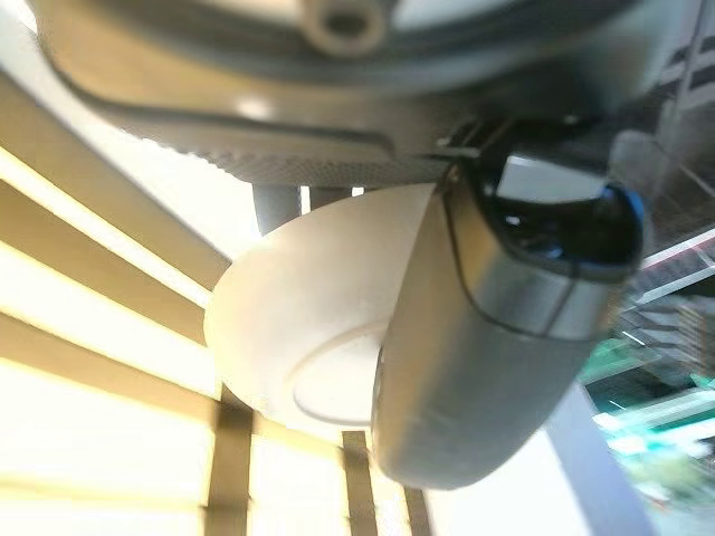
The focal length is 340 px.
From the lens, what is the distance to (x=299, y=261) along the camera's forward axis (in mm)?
78

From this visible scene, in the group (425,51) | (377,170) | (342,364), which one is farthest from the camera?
(342,364)

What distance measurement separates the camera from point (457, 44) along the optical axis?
0.040 meters

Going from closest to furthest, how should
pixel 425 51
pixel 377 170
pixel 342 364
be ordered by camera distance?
pixel 425 51 → pixel 377 170 → pixel 342 364

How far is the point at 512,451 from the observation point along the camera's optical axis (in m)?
0.068

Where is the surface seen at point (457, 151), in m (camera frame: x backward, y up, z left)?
(-0.051, 0.020, -0.013)

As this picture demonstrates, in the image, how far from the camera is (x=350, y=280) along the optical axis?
3.01 inches

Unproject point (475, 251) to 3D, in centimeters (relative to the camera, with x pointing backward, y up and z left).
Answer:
(-4.5, 0.4, -1.4)

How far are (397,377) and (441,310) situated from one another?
0.023 m

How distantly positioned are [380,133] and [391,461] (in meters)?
0.069

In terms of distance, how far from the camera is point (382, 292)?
0.076 m

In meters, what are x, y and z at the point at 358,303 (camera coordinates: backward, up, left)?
(-0.078, -0.005, 0.003)

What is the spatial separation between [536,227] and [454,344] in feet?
0.068

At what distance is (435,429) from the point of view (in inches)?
2.60

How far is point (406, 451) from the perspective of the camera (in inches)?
2.87

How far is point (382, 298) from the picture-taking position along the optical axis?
3.03 inches

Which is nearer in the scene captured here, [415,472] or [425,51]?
[425,51]

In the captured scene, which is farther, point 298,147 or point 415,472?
point 415,472

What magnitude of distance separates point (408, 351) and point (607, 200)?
0.039 meters

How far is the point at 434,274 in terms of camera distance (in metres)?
0.053

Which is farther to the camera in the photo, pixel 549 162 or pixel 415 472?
pixel 415 472

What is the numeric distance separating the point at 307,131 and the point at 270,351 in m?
0.055

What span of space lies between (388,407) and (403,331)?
20 millimetres
